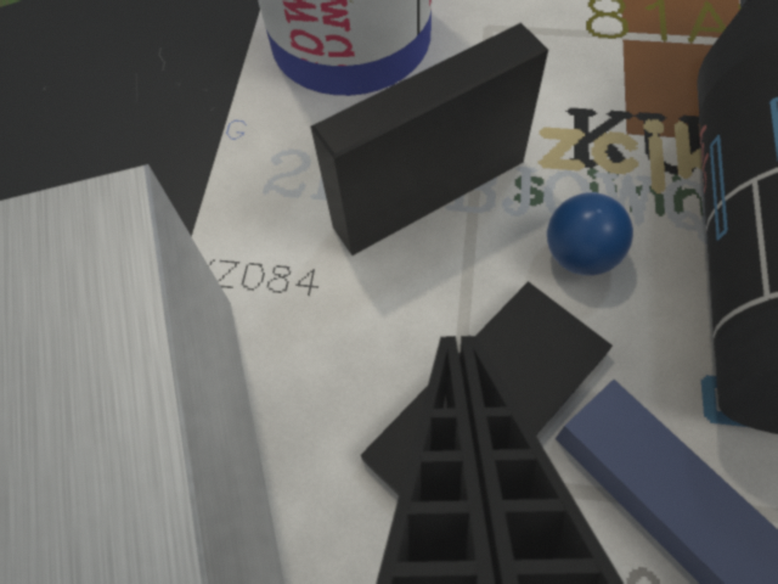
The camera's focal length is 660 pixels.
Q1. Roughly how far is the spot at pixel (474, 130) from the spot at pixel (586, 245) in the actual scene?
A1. Roughly 0.047 meters

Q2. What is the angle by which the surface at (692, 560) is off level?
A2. Roughly 89 deg

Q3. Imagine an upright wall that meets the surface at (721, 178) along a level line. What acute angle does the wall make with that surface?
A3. Roughly 9 deg

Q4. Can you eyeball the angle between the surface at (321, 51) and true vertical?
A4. Roughly 0 deg

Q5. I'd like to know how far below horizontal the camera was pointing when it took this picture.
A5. Roughly 63 deg

